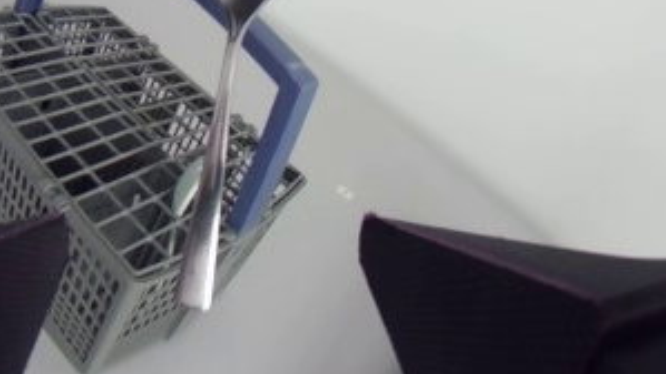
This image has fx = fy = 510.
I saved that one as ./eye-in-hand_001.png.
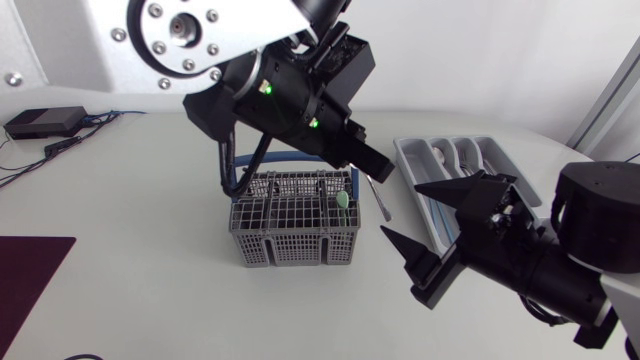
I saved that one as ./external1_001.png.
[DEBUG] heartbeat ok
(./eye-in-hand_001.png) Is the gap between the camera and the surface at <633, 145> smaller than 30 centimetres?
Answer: Nope
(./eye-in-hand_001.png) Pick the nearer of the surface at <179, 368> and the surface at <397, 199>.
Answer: surface at <179, 368>
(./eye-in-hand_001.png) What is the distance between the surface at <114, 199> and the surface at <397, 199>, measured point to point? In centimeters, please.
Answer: 42.4
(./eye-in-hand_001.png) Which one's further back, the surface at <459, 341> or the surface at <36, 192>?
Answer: surface at <36, 192>
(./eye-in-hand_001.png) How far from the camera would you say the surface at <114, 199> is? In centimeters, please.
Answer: 22.2
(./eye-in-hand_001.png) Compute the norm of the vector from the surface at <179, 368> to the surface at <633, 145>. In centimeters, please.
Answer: 65.8
